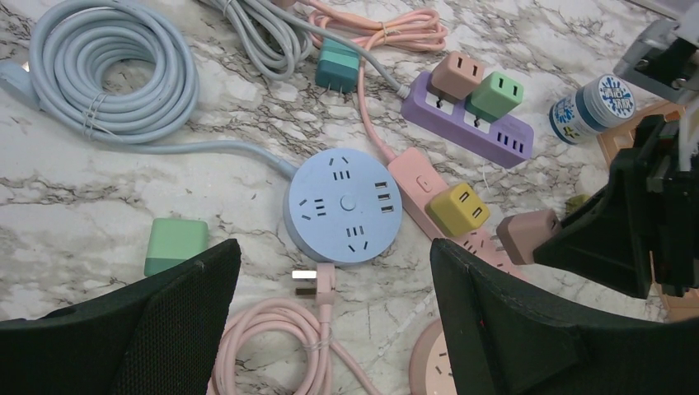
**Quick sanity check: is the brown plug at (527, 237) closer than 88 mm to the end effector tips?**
No.

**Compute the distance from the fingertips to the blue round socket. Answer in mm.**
173

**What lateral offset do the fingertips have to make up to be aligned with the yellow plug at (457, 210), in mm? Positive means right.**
100

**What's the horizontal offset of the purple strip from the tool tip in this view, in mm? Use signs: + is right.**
141

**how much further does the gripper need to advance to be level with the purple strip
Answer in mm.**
237

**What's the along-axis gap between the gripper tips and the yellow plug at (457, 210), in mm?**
111

